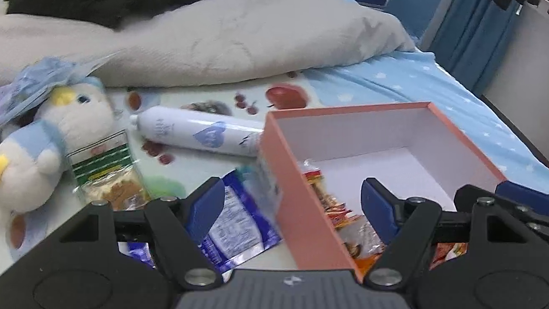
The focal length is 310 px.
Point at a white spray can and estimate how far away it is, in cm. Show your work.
Pixel: (184, 128)
Endpoints: (192, 149), (198, 111)
Size in the image = √((198 − 192)² + (149 − 111)²) = 38 px
Real size ≈ 5.8 cm
Depth = focal length × real size / size in the image = 310 × 5.8 / 38 = 47.3 cm
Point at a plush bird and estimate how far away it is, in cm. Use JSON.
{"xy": [34, 181], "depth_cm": 26.9}
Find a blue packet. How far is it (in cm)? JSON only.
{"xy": [242, 234], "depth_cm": 37.2}
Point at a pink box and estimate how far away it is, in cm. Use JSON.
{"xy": [407, 145], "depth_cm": 61.8}
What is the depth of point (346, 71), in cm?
80.1
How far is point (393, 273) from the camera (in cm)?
6.1
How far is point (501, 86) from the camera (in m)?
2.11
